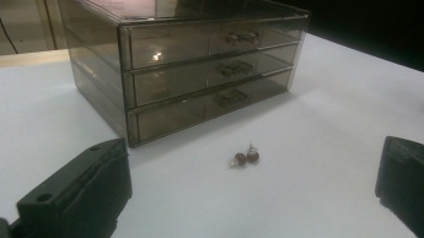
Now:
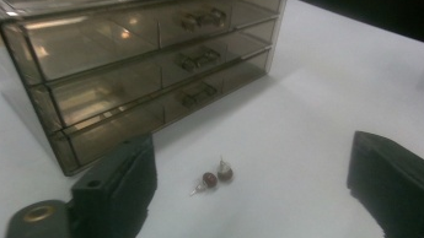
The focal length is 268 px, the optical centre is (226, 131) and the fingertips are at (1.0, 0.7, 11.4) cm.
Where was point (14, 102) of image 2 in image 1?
[89, 95]
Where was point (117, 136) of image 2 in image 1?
[167, 123]
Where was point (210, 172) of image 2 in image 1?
[241, 152]
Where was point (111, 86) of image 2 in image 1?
[169, 81]
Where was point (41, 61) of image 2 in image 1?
[133, 55]
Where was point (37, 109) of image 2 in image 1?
[124, 89]
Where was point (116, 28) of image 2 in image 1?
[182, 37]
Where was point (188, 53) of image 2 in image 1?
[228, 63]
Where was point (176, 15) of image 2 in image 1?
[223, 32]
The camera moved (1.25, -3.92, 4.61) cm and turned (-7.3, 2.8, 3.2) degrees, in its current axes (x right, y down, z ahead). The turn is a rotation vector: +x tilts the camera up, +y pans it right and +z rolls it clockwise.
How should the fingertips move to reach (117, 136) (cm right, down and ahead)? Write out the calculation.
Same point in image 1: (167, 123)
Lens distortion: small
Corrected for the turn = (167, 123) rotated by (7.3, -2.8, -3.2) degrees = (151, 92)
Shift in y = 92 - 136 = -44 px
Pixels from centre = 92 - 131 = -39 px
Depth = (focal length · move down - pixels from centre · move ahead) / shift = (268 · (-3.92) - (-39) · 4.61) / (-44) = (-1050.56 - (-179.79)) / (-44) = -870.77 / (-44) = 19.8 cm
Right of the camera = (x - centre x) · depth / focal length = (117 - 226) · 19.8 / 268 = -8.1 cm
Down from the camera = (y - centre y) · depth / focal length = (136 - 131) · 19.8 / 268 = 0.4 cm
From the fingertips = (right, down, depth) - fingertips = (-8.1, 0.4, 19.8) - (1.0, 0.7, 11.4) = (-9.1, -0.3, 8.4) cm
Would the fingertips close on that exact spot? no
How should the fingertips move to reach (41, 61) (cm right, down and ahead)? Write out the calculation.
Same point in image 1: (133, 55)
Lens distortion: small
Corrected for the turn = (133, 55) rotated by (7.3, -2.8, -3.2) degrees = (108, 21)
Shift in x = 108 - 41 = 67 px
Pixels from centre = 108 - 226 = -118 px
Depth = (focal length · move right - pixels from centre · move ahead) / shift = (268 · 1.25 - (-118) · 4.61) / 67 = (335 - (-543.98)) / 67 = 878.98 / 67 = 13.1 cm
Right of the camera ≈ -9.2 cm
Down from the camera ≈ -3.5 cm
From the fingertips = (right, down, depth) - fingertips = (-9.2, -3.5, 13.1) - (1.0, 0.7, 11.4) = (-10.2, -4.2, 1.7) cm
Would the fingertips close on that exact spot? no
